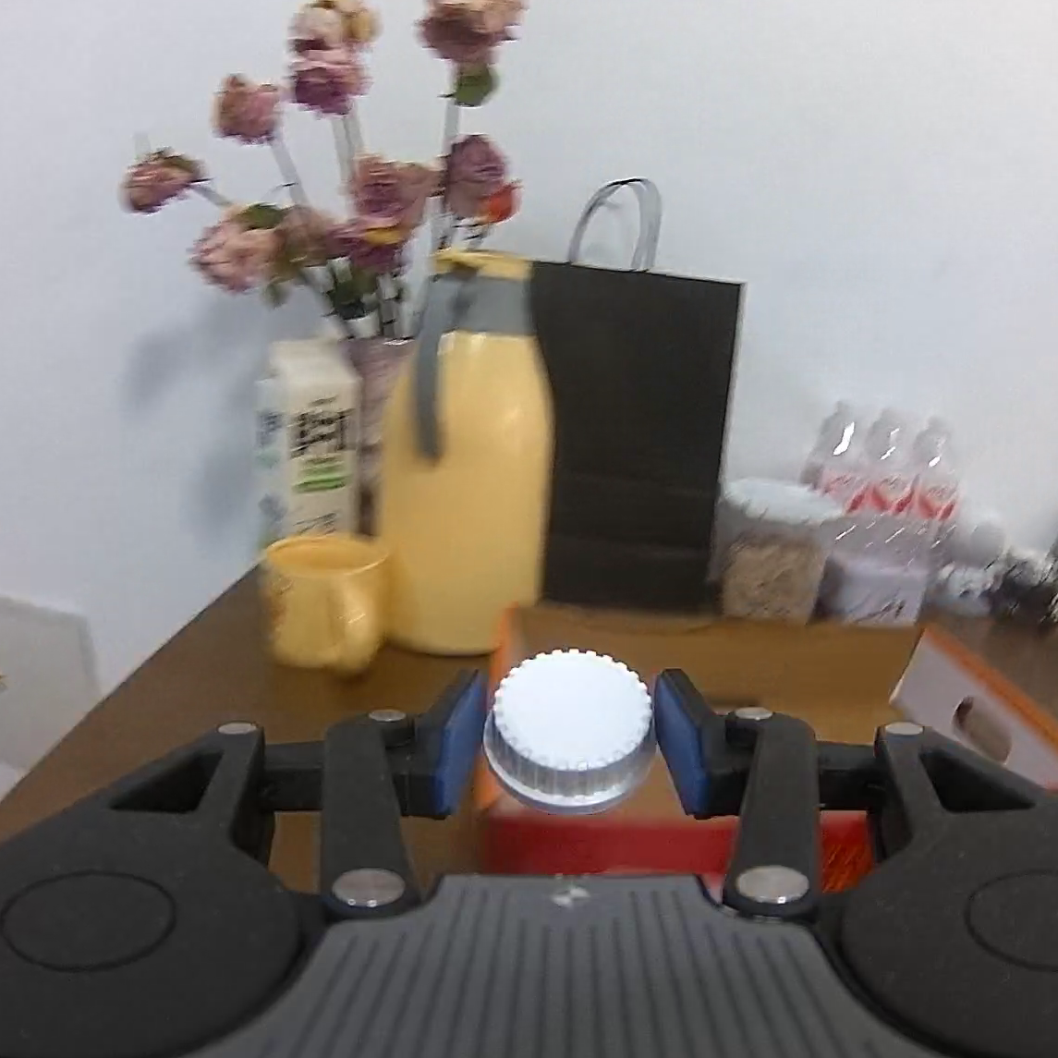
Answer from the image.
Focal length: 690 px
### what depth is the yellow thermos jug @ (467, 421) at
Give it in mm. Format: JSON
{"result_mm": 500}

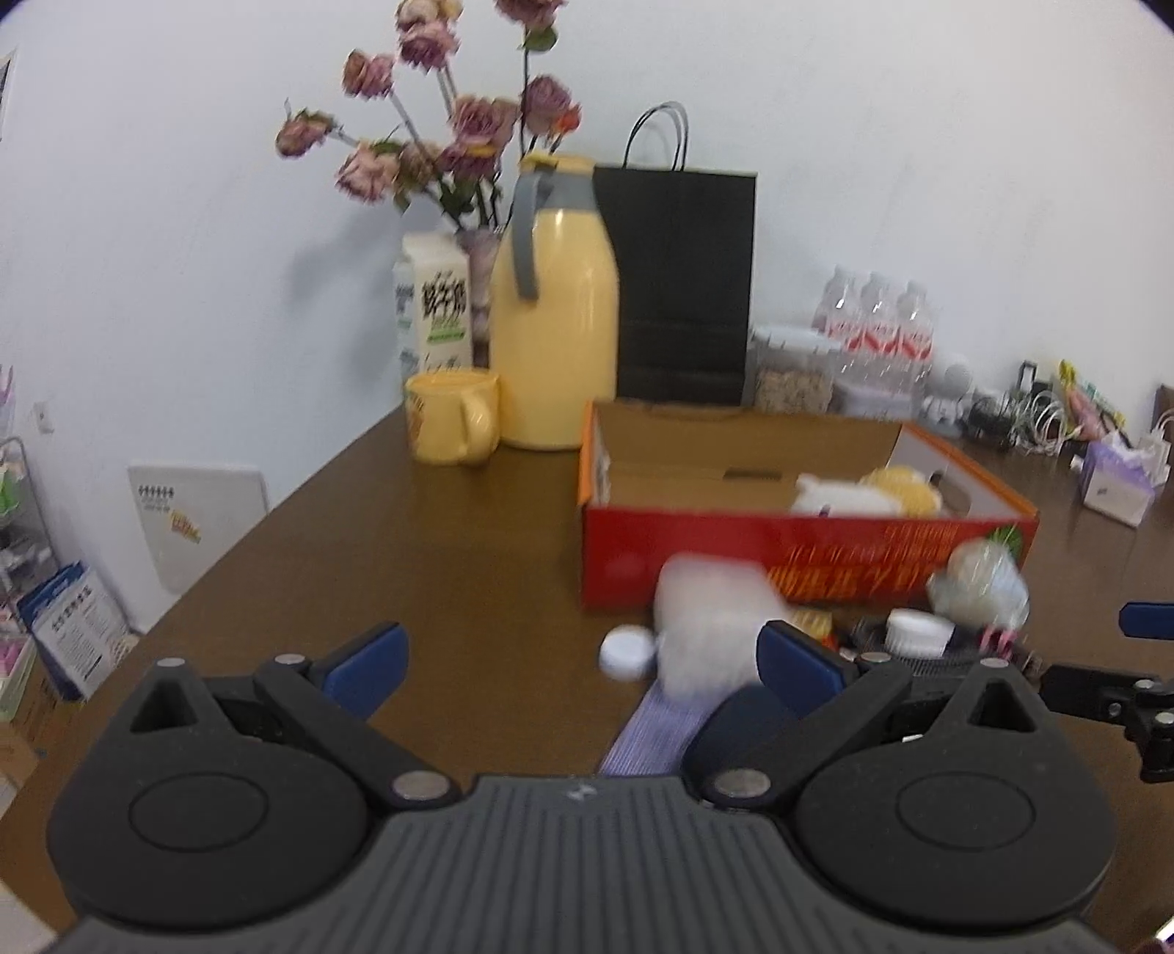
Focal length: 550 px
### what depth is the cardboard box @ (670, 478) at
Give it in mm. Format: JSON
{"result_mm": 514}

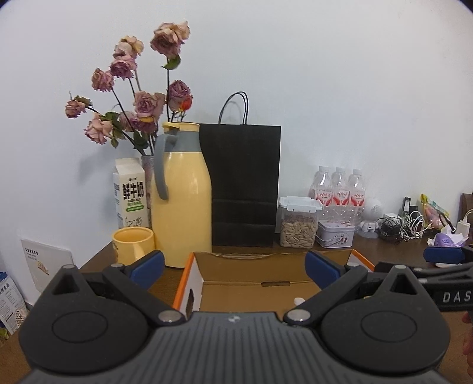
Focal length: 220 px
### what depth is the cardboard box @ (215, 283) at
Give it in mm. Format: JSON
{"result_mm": 405}

